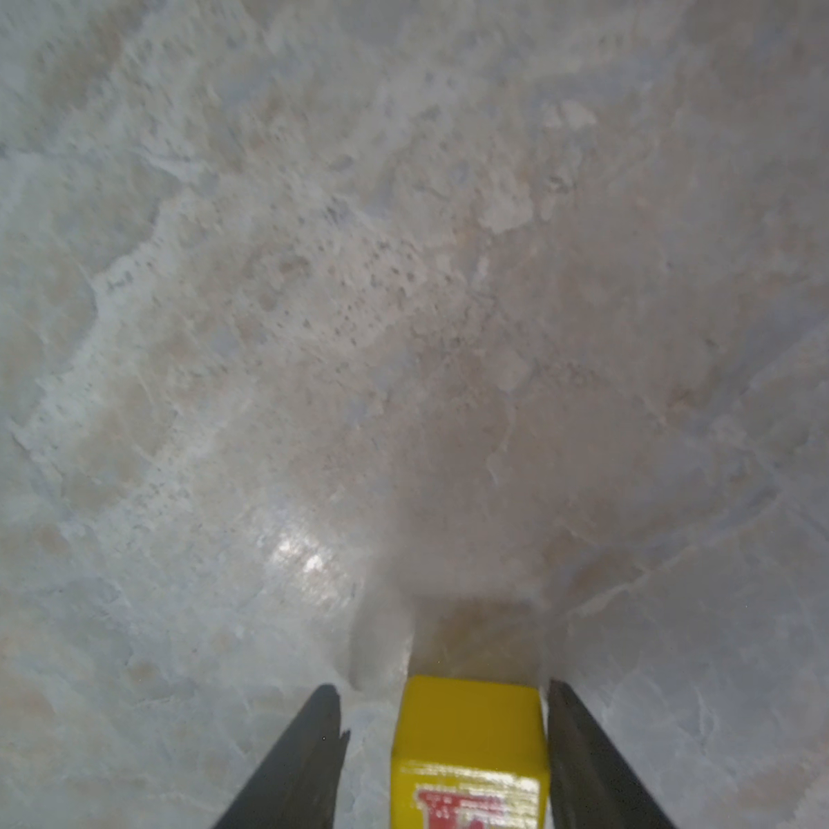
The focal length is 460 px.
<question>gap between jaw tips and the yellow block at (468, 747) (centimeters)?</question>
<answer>About 1.2 cm</answer>
